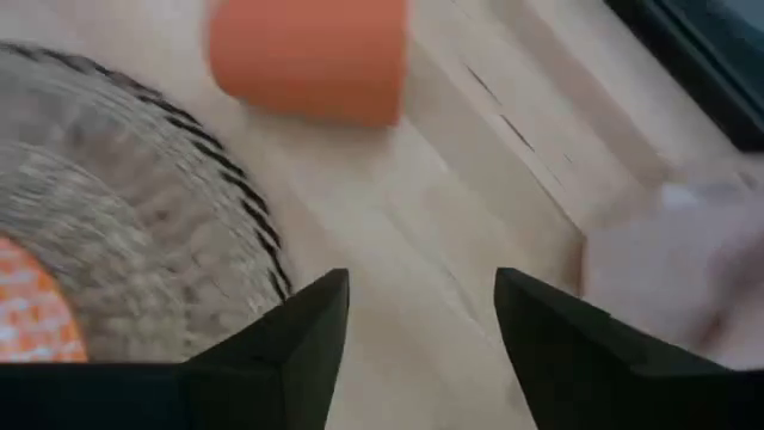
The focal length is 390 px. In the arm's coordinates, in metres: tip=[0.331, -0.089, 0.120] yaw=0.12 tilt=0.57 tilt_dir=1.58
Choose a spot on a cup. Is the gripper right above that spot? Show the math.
Cup: at (308, 59)
Going straight down, the gripper lands at: (385, 290)
Gap right in the image ≈ -0.045 m
Gap up in the image ≈ 0.112 m
Image right, in the arm's axes = (cos(yaw), sin(yaw)) = (cos(0.12), sin(0.12)) = (0.993, 0.120)
Image up, in the arm's axes = (-sin(yaw), cos(yaw)) = (-0.120, 0.993)
Move = gap right × image right + gap up × image up = -0.045 × (0.993, 0.120) + 0.112 × (-0.120, 0.993) = (-0.058, 0.106) m
Target = tip + move = (0.331, -0.089) + (-0.058, 0.106) = (0.273, 0.017) m
Distance to move = √((-0.058)² + 0.106²) = 0.121 m
Lined up (within 0.02 m)? 0.121 ≥ 0.02, so no
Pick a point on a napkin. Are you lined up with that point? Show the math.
Napkin: at (681, 263)
Going straight down, the gripper lands at: (385, 290)
Gap right in the image ≈ 0.203 m
Gap up in the image ≈ 0.020 m
Image right, in the arm's axes = (cos(yaw), sin(yaw)) = (cos(0.12), sin(0.12)) = (0.993, 0.120)
Image up, in the arm's axes = (-sin(yaw), cos(yaw)) = (-0.120, 0.993)
Move = gap right × image right + gap up × image up = 0.203 × (0.993, 0.120) + 0.020 × (-0.120, 0.993) = (0.199, 0.044) m
Target = tip + move = (0.331, -0.089) + (0.199, 0.044) = (0.530, -0.045) m
Distance to move = √(0.199² + 0.044²) = 0.204 m
Lined up (within 0.02 m)? 0.204 ≥ 0.02, so no
